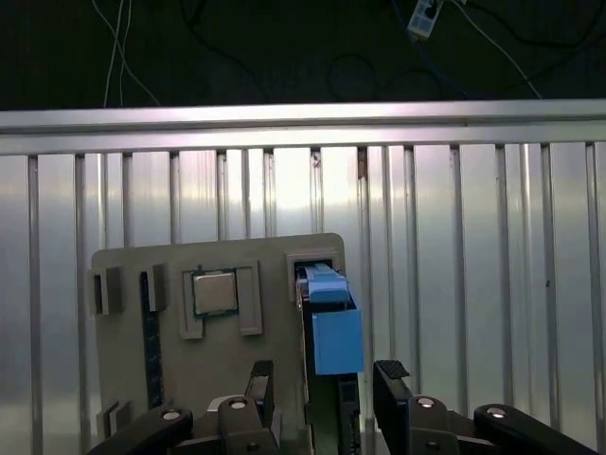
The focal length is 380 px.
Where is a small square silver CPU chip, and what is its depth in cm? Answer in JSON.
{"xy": [215, 286], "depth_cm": 29.7}
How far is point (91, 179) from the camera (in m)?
0.32
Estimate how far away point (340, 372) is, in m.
0.16
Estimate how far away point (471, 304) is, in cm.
32.1
